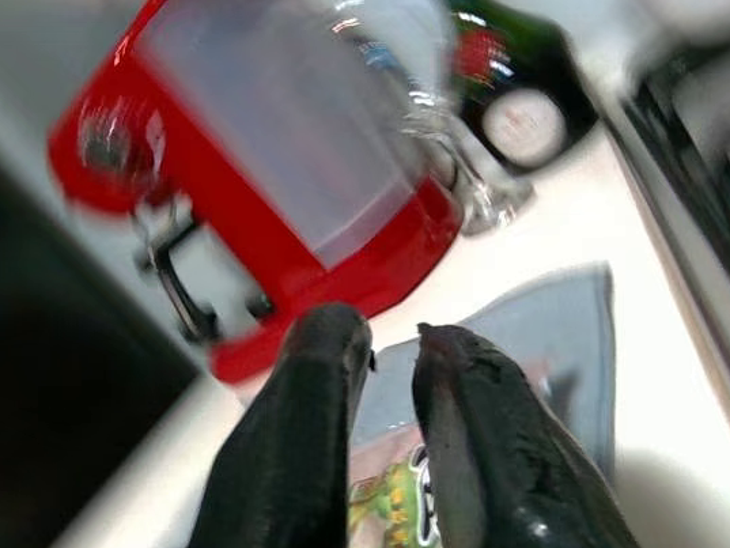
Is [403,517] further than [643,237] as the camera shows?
No

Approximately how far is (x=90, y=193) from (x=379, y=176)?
234 mm

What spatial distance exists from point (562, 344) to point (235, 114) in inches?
10.37

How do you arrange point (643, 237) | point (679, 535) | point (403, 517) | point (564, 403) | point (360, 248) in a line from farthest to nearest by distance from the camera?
1. point (360, 248)
2. point (643, 237)
3. point (564, 403)
4. point (403, 517)
5. point (679, 535)

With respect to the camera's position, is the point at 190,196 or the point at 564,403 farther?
the point at 190,196

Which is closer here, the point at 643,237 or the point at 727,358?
the point at 727,358

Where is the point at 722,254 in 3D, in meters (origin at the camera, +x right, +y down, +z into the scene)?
(0.122, -0.006, 0.195)

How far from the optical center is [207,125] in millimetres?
380

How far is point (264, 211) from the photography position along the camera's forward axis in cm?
40.1

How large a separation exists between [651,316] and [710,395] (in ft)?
0.172

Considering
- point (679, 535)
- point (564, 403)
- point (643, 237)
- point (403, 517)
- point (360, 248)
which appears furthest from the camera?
point (360, 248)

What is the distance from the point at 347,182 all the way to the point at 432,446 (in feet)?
1.065

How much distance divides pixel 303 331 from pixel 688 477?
12.5 cm

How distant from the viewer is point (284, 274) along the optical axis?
1.389 ft

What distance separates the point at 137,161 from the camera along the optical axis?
1.322 ft

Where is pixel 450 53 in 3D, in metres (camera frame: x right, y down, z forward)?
(0.062, -0.164, 0.415)

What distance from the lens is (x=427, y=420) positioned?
0.091 meters

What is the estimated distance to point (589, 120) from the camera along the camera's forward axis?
40.7cm

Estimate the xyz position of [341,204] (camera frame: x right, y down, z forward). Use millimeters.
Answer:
(-18, -49, 396)

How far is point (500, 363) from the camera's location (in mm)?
78

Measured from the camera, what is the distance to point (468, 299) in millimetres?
364

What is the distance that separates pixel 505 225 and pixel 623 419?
0.242m

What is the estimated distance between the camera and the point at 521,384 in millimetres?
74
